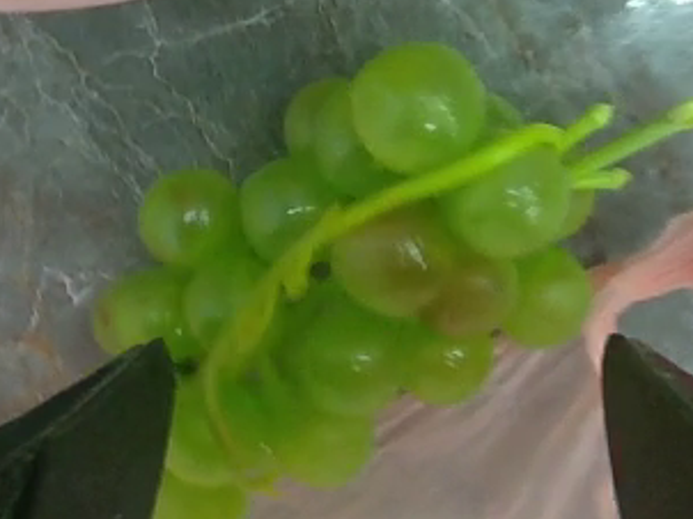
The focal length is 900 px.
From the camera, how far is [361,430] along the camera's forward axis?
0.519ft

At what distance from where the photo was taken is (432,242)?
0.423 feet

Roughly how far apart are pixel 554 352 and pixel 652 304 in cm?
2.3

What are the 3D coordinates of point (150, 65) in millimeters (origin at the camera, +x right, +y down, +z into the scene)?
(-36, -36, 169)

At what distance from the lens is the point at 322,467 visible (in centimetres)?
15.9

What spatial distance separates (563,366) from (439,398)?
4.1 cm

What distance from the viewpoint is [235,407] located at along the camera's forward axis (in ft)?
0.487

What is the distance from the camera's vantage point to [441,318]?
0.462ft

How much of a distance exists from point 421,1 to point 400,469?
0.364ft

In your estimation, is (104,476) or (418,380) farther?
(418,380)

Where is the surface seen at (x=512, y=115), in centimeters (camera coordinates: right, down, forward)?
(3.0, -2.6, 16.3)

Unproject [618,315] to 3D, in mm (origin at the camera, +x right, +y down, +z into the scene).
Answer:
(58, 12, 189)

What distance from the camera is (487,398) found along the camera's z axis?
199mm

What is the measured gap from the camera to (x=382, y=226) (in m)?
0.128

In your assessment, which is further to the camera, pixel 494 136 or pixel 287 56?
pixel 287 56

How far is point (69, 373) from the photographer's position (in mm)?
210

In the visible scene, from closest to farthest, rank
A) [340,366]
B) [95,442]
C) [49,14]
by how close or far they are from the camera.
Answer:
[95,442], [340,366], [49,14]

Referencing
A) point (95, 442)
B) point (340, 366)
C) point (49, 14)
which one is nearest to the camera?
point (95, 442)

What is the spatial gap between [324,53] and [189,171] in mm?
33

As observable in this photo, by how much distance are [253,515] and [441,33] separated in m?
0.128

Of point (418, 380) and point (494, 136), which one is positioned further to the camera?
point (418, 380)

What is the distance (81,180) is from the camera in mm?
183

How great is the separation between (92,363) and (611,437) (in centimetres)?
12.0
